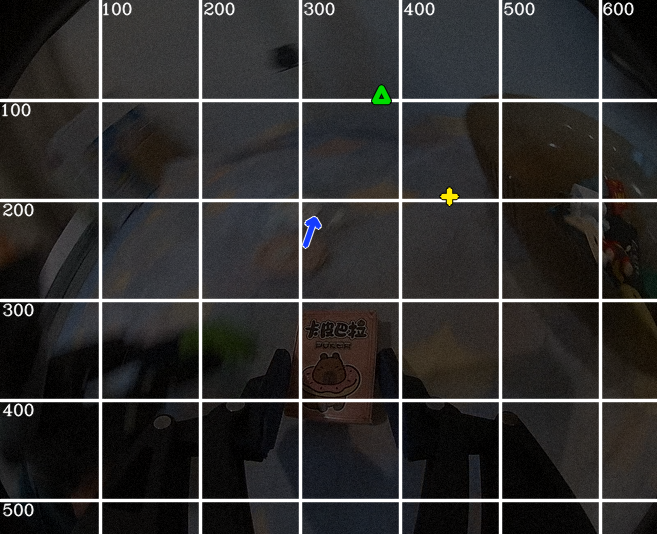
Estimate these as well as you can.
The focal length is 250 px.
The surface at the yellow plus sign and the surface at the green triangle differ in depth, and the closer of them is the surface at the yellow plus sign.
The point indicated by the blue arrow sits 185 mm from the camera.
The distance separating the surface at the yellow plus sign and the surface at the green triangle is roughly 205 mm.
